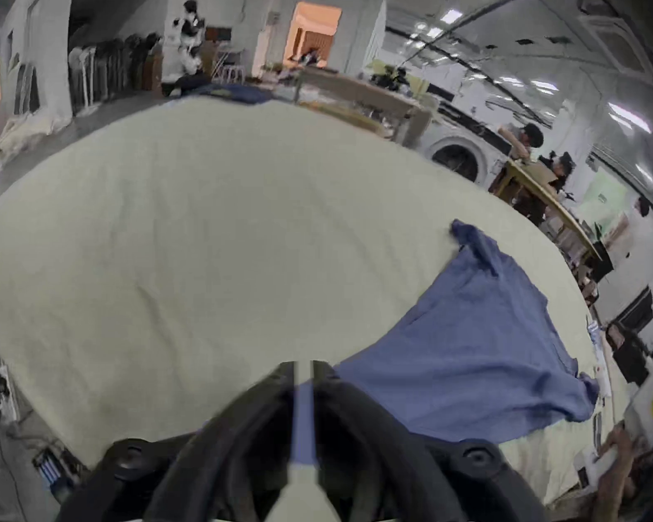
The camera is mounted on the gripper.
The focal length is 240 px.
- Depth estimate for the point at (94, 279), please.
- Close to 16.2 cm.
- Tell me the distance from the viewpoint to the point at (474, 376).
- Around 23.9 cm.
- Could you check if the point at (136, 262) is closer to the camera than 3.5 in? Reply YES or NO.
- NO
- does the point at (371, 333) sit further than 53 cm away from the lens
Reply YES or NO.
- NO
